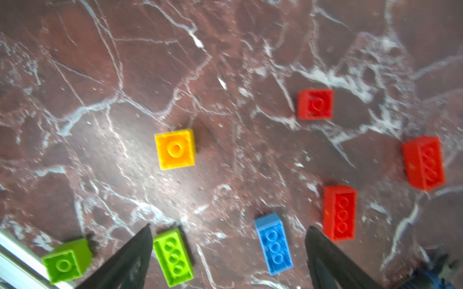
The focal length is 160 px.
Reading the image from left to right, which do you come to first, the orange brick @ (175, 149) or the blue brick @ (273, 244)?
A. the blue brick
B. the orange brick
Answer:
B. the orange brick
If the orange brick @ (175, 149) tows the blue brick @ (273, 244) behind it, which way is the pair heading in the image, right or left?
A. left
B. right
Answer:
A. left
